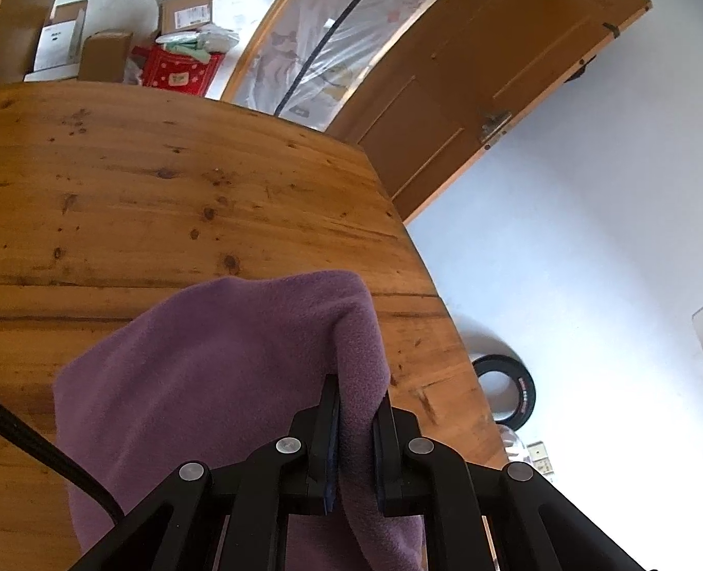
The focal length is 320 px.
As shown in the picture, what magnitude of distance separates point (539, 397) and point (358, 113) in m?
1.854

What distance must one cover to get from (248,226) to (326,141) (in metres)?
0.326

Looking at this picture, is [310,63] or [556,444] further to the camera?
[310,63]

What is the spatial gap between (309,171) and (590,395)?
1428mm

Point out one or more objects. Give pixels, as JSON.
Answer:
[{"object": "cloth", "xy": [238, 359]}]

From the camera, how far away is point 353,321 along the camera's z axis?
0.424 feet

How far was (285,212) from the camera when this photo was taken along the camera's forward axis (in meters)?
0.391

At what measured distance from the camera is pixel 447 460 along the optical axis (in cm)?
7.0

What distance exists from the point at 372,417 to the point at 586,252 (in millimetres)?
1400

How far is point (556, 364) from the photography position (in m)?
1.191

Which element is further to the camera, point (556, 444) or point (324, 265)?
point (556, 444)

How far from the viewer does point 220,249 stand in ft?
0.989

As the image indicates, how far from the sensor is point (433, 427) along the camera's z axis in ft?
1.089

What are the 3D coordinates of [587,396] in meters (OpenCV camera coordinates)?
(1.055, 0.481, 1.071)

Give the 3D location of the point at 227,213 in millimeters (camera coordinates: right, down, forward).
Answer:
(-138, -81, 331)

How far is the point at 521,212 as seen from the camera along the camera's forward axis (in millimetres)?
1281

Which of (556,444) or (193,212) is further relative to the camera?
(556,444)

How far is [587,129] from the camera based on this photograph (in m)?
0.988
